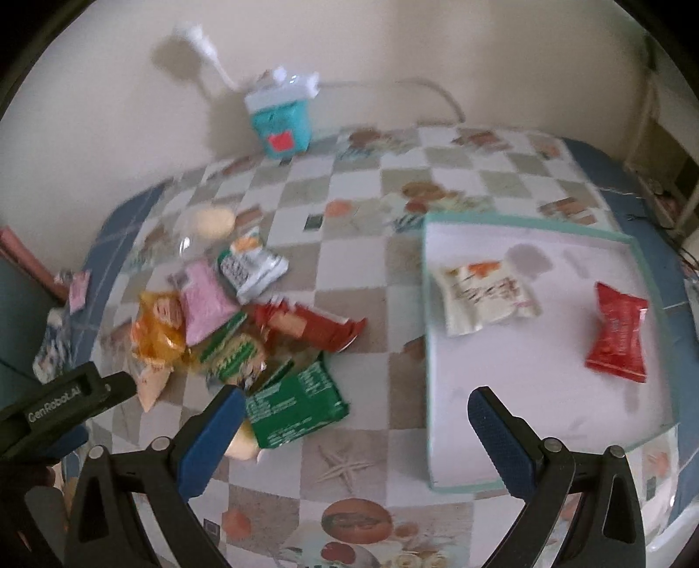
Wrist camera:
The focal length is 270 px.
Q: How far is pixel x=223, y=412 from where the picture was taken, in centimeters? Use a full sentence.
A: Pixel x=223, y=412 appears at a camera distance of 8.3 cm.
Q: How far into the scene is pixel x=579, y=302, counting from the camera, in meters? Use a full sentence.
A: Measured from the camera, pixel x=579, y=302 is 0.192 m away.
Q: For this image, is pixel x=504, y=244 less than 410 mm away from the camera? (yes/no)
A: Yes.
